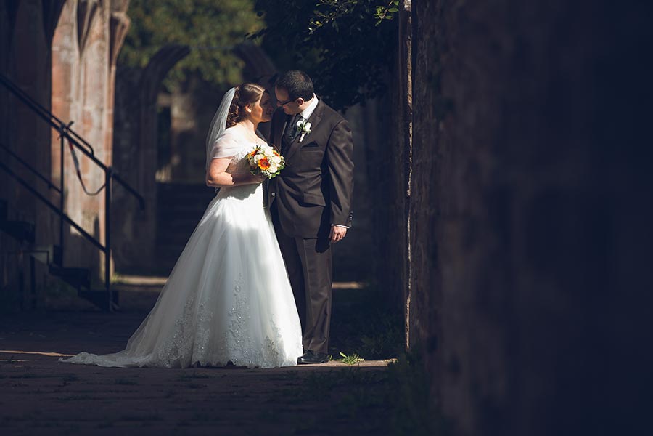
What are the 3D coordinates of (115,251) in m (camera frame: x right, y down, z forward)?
(-3.58, 0.56, 31.20)

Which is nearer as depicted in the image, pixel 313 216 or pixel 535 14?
pixel 535 14

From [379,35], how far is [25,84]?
7091 millimetres

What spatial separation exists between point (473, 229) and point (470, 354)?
0.43m

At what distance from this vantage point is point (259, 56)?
30778 mm

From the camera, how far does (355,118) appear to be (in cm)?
2945

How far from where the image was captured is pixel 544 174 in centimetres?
480

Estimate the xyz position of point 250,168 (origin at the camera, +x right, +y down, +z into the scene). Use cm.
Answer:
(-49, -32, 1195)

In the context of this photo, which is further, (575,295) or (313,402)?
(313,402)

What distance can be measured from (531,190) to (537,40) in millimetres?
404

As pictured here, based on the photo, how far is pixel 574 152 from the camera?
176 inches

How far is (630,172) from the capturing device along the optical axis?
415 centimetres

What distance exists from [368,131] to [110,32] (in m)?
4.39

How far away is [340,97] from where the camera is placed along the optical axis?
17.1 m

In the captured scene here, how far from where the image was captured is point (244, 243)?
1211 centimetres

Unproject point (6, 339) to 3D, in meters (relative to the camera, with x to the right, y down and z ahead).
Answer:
(-2.59, 0.98, 14.92)

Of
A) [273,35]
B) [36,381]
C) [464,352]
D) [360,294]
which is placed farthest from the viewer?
[360,294]

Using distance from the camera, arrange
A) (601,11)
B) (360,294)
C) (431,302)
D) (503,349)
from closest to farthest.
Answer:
(601,11) < (503,349) < (431,302) < (360,294)

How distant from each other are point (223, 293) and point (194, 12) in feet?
132

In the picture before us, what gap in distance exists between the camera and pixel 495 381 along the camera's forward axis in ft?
18.4

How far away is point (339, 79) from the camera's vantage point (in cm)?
1685

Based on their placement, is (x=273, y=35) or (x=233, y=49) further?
(x=233, y=49)

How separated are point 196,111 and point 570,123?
52320mm
